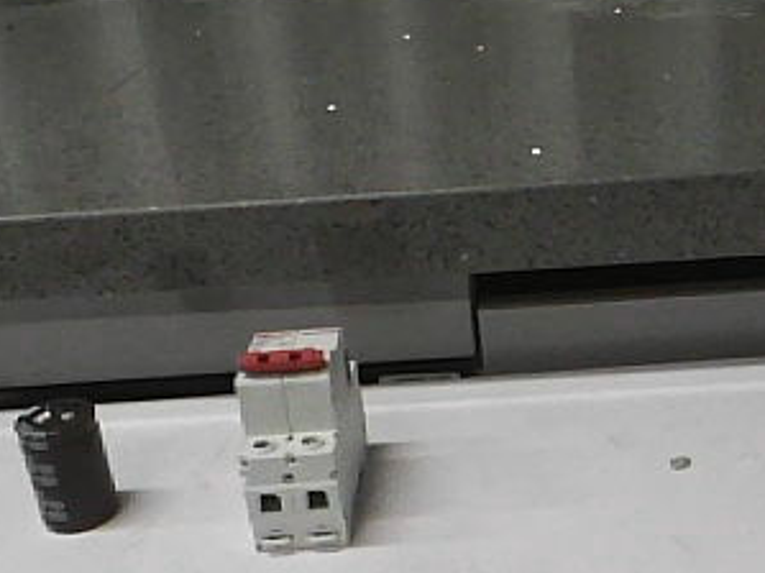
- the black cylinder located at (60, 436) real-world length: 51 millimeters
